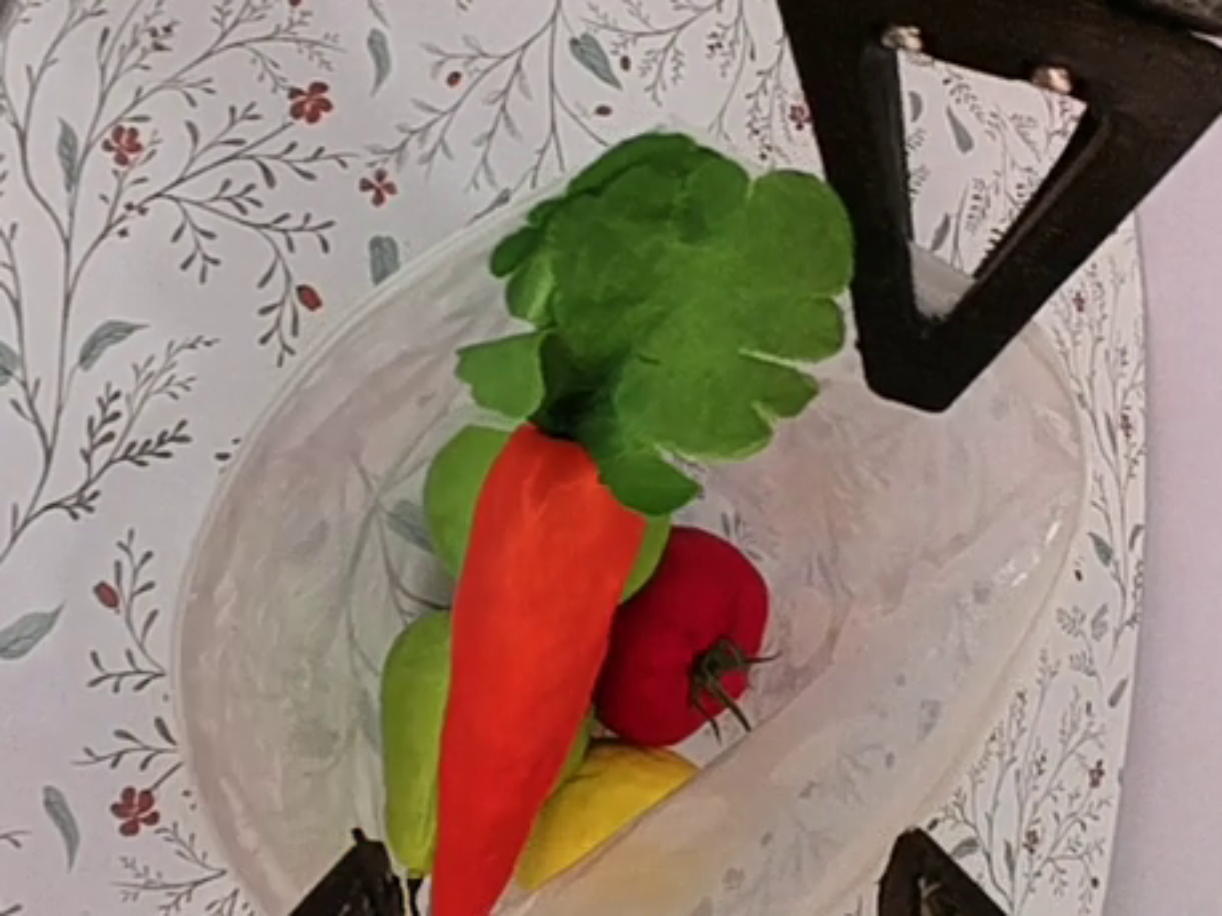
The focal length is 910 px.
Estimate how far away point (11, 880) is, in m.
0.241
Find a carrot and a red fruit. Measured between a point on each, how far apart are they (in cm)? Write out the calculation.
Carrot: at (555, 541), depth ≈ 19.7 cm
Red fruit: at (690, 635), depth ≈ 31.1 cm
Difference across the image ≈ 6.2 cm
Depth difference = 31.1 − 19.7 = 11.4 cm
Total distance = √(difference across the image² + depth difference²) = √(6.2² + 11.4²) = 13.0 cm
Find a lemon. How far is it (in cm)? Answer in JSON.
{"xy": [618, 781], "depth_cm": 29.8}
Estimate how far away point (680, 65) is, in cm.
42.5
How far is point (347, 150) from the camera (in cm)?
34.0
